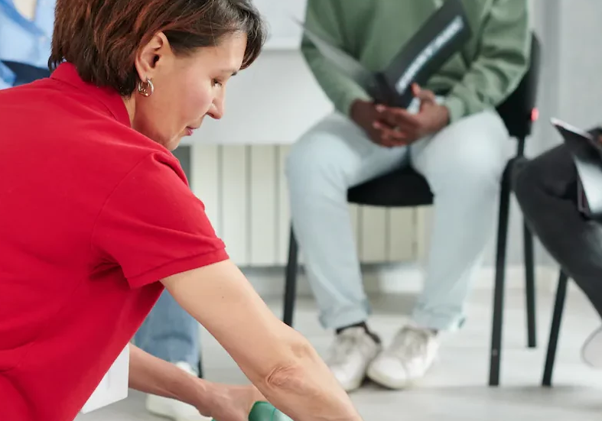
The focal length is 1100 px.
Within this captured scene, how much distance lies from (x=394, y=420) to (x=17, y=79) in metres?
1.17

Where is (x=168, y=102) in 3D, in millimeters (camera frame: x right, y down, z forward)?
(-131, -107, 1097)

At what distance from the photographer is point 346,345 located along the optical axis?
8.49 feet

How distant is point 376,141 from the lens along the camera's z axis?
2608mm

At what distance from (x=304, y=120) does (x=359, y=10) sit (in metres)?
0.52

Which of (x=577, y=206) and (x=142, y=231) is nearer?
(x=142, y=231)

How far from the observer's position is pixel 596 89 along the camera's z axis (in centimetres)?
375

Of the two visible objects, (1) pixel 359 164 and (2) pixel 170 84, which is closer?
(2) pixel 170 84

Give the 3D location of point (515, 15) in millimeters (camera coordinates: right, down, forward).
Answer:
(531, -483, 2750)

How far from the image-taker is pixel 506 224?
8.63 ft

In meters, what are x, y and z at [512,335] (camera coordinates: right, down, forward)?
(0.61, 0.36, 3.13)

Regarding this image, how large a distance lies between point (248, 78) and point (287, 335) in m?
2.25

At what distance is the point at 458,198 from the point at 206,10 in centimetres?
156

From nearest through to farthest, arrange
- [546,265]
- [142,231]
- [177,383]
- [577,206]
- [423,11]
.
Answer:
1. [142,231]
2. [177,383]
3. [577,206]
4. [423,11]
5. [546,265]

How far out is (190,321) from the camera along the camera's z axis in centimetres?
247

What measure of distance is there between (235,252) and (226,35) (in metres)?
2.60

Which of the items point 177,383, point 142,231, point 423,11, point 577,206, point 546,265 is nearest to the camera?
point 142,231

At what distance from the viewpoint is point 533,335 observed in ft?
9.77

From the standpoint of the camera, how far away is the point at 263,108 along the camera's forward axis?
3.22 m

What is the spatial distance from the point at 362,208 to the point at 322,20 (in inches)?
39.1

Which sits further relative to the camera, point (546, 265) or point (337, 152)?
point (546, 265)

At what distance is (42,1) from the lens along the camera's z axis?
2629 millimetres

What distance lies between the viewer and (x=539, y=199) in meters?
2.40
